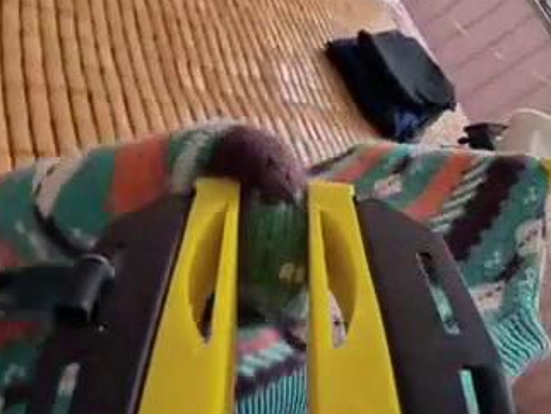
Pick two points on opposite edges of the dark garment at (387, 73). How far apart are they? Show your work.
Actual size ≈ 22.2 cm
Endpoints: (358, 34), (427, 126)
Size in the image = sqrt((427 - 358)^2 + (126 - 34)^2) = 115 px
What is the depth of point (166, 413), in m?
0.067
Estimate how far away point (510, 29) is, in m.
1.664
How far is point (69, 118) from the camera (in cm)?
41.9
